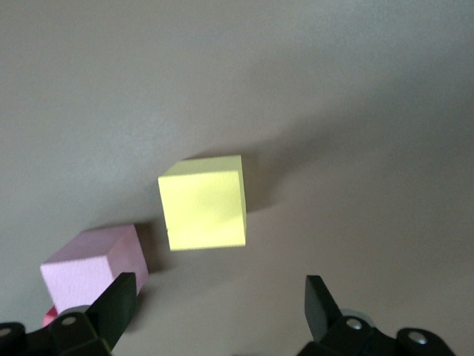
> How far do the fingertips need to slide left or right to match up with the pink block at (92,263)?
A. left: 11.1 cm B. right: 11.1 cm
A
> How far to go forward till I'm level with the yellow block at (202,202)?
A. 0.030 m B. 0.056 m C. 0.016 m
B
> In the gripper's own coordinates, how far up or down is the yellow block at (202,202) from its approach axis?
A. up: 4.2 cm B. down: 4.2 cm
A
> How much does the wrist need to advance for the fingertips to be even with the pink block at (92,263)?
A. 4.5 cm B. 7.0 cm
B
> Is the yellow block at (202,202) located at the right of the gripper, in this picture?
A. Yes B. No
B
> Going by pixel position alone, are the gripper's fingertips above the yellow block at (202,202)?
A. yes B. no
B
